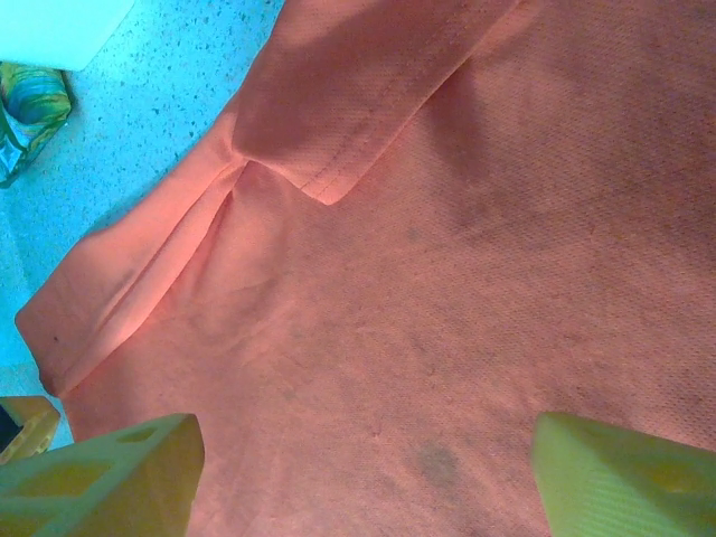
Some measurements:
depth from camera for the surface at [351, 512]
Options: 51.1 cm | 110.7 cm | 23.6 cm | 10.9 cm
23.6 cm
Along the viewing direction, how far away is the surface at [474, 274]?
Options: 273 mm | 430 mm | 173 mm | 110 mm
173 mm
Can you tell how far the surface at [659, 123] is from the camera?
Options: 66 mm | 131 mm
131 mm
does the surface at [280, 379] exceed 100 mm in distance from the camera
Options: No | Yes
Yes
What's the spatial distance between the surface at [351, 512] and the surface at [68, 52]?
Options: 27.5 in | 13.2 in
13.2 in
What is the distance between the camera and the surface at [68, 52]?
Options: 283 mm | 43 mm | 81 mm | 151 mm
283 mm
